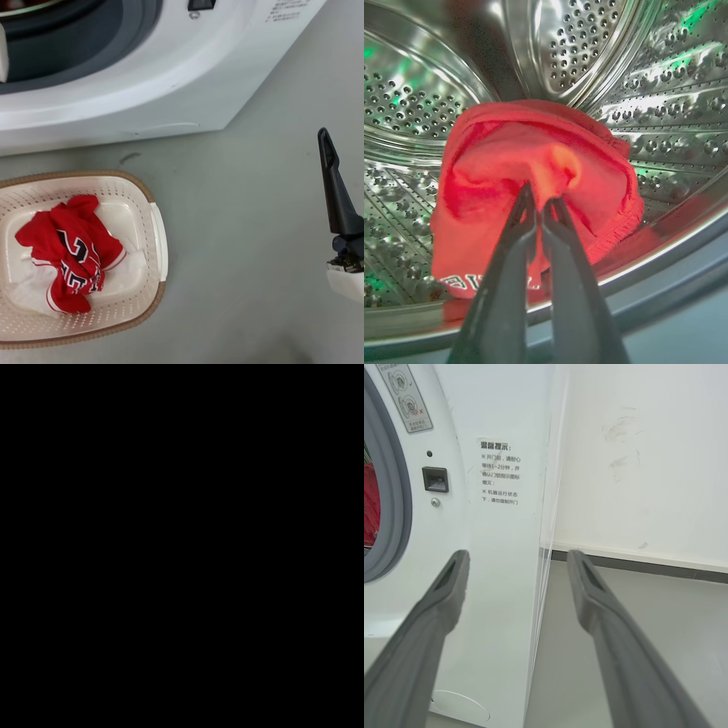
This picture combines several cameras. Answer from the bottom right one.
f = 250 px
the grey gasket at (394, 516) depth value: 9.3 inches.
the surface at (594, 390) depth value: 26.8 inches.
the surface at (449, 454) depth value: 7.9 inches.
